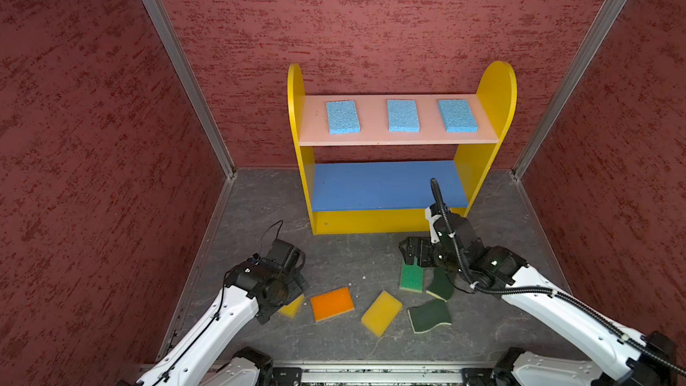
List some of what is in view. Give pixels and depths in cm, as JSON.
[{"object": "orange sponge", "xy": [326, 306], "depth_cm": 87.5}, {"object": "yellow sponge", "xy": [379, 318], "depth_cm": 85.5}]
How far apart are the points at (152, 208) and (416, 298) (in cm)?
78.6
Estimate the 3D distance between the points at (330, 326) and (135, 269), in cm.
52.2
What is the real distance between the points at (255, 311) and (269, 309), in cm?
17.5
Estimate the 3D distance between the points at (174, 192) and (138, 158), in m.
0.173
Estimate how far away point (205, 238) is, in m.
1.096
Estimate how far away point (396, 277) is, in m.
0.943
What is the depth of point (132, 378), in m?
0.754
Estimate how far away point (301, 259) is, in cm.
66.8
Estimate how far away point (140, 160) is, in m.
0.767
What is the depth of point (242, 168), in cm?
125.3
